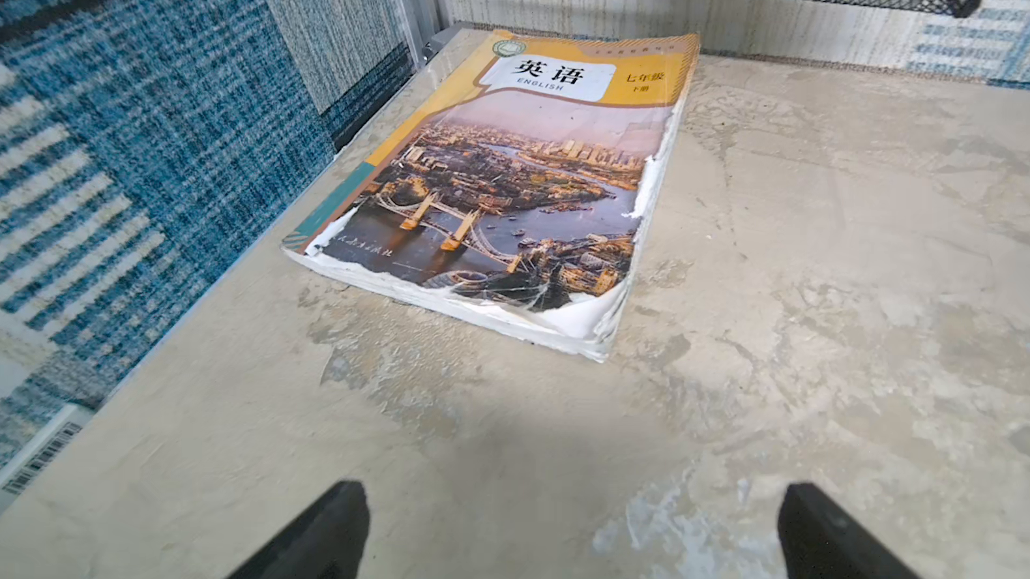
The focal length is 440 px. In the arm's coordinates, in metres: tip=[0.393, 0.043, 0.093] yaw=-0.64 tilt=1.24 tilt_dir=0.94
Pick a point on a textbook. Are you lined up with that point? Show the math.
Textbook: at (500, 193)
Spot straight below the gripper: (581, 574)
Error right in the image: about -0.044 m
Error up in the image: about 0.162 m
Image right, in the arm's axes = (cos(yaw), sin(yaw)) = (cos(-0.64), sin(-0.64)) = (0.802, -0.597)
Image up, in the arm's axes = (-sin(yaw), cos(yaw)) = (0.597, 0.802)
Move = error right * image right + error up * image up = -0.044 * (0.802, -0.597) + 0.162 * (0.597, 0.802) = (0.061, 0.156) m
Target = tip + move = (0.393, 0.043) + (0.061, 0.156) = (0.454, 0.199) m
Length of the move = sqrt(0.061^2 + 0.156^2) = 0.168 m
Lined up (within 0.02 m)? 0.168 >= 0.02, so no
